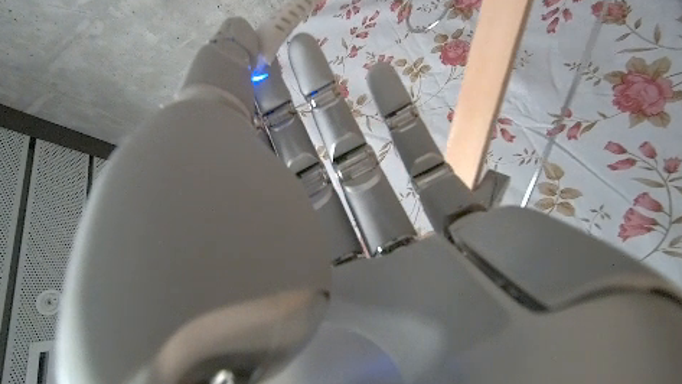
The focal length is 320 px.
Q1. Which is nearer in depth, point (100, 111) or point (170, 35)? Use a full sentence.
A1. Weighing point (100, 111) against point (170, 35) for camera distance, the nearer is point (170, 35).

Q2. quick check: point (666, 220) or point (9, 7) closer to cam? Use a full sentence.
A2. Looking at point (666, 220) and point (9, 7), what sits nearer the lens is point (666, 220).

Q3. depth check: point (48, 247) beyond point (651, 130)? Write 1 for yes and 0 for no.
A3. 1

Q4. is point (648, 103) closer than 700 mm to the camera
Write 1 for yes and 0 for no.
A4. 1

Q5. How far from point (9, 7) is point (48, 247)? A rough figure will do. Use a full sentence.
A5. Going straight from point (48, 247) to point (9, 7) covers 662 mm.

